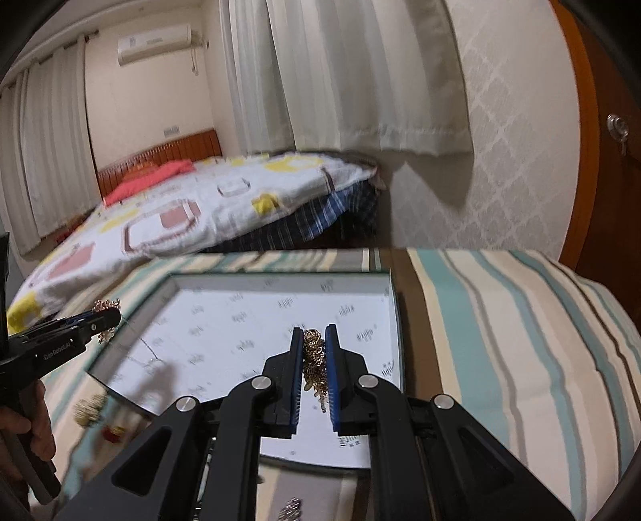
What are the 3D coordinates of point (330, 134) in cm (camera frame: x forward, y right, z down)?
(86.3, 7.0, -55.6)

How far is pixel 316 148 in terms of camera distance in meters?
1.000

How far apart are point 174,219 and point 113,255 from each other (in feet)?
0.742

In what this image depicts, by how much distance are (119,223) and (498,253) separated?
1.132 metres

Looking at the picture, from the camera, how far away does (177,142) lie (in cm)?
204.9

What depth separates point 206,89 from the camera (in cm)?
198.7

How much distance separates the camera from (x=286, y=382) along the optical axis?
0.078 meters

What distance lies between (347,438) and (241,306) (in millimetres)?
214

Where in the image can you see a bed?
(192, 200)

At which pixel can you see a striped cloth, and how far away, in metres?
(500, 320), 0.217 metres

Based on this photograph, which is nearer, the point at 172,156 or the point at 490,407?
the point at 490,407

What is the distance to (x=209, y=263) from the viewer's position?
0.465 metres

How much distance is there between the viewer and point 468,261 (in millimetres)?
357

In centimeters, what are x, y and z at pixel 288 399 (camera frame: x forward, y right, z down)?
(7.0, -0.8, 3.9)

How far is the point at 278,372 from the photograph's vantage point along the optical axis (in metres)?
0.084

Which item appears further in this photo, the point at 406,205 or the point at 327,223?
the point at 406,205

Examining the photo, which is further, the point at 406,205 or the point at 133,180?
the point at 133,180

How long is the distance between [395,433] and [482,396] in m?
0.179

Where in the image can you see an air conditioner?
(154, 38)

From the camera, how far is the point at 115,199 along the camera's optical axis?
1.532m

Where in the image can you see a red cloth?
[152, 176]
